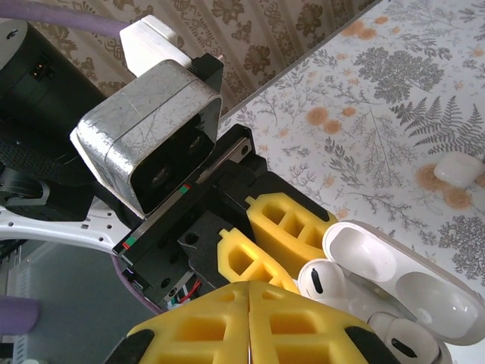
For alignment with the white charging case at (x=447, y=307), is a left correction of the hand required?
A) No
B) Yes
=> A) No
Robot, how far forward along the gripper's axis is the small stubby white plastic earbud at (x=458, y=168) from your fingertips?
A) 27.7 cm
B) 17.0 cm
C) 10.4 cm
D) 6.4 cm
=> A) 27.7 cm
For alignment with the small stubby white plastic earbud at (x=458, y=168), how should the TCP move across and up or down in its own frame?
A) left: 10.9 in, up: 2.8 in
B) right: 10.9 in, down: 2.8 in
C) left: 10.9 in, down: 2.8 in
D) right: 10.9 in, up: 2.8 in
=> B) right: 10.9 in, down: 2.8 in
